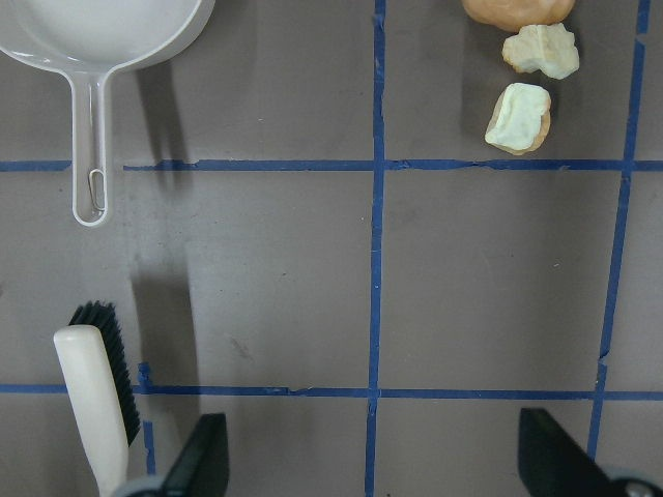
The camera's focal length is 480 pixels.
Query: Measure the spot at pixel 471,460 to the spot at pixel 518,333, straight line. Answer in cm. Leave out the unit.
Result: 15.1
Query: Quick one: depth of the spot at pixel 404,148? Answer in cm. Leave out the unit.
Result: 46.1
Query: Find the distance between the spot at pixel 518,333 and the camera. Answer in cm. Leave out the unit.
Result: 49.4
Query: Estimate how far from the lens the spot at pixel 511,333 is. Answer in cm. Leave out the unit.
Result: 49.4
